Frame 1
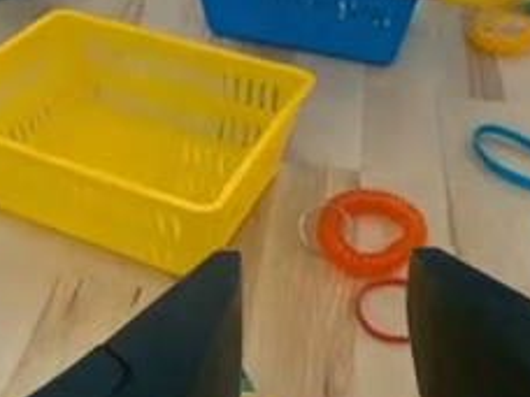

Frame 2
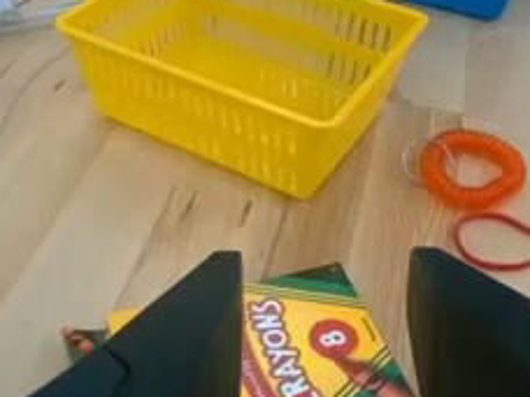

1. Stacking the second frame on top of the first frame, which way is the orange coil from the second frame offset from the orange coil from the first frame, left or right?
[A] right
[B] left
[A]
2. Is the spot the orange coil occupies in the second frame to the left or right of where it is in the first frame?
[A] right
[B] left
[A]
